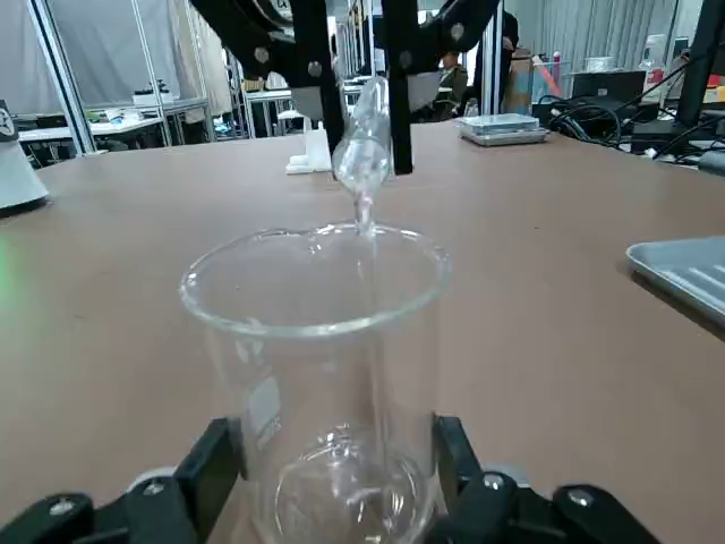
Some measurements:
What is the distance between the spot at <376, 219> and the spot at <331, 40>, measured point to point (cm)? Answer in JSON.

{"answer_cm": 30.5}

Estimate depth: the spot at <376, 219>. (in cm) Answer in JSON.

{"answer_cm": 48.3}

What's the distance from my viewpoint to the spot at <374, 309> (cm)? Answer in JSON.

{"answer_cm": 17.3}

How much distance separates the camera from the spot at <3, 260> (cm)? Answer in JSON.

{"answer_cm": 45.2}

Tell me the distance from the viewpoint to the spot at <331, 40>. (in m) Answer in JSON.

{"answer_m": 0.182}

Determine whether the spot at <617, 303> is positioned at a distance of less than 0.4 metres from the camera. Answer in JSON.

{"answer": true}

